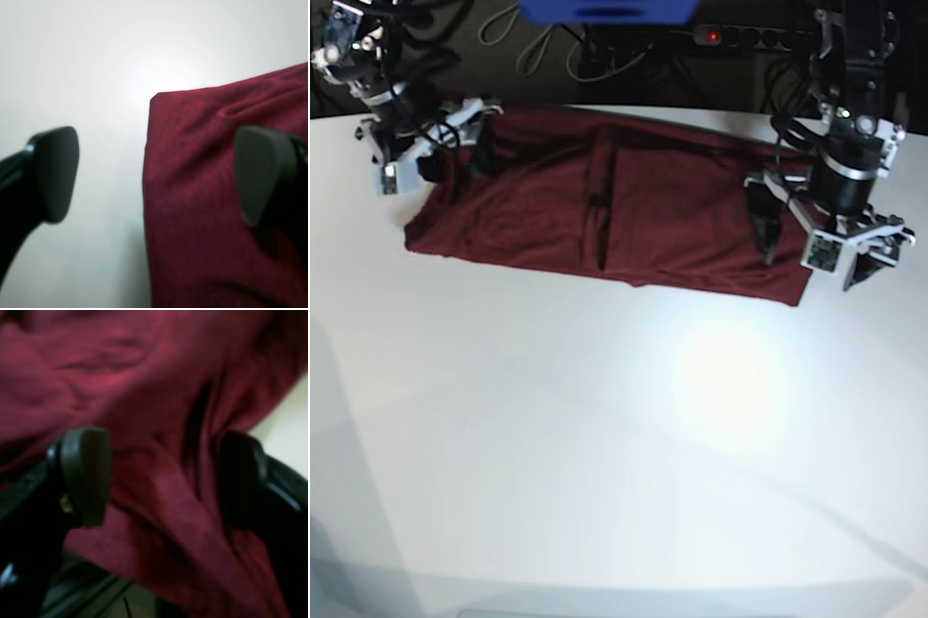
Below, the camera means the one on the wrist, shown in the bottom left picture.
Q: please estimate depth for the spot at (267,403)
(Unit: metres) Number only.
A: 0.105
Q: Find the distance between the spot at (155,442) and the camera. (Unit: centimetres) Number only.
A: 11.5
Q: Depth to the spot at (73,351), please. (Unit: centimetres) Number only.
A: 12.7
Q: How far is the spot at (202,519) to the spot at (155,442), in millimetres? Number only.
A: 42
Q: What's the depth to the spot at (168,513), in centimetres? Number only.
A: 10.6
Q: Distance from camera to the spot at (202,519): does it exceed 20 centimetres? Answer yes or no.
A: No.
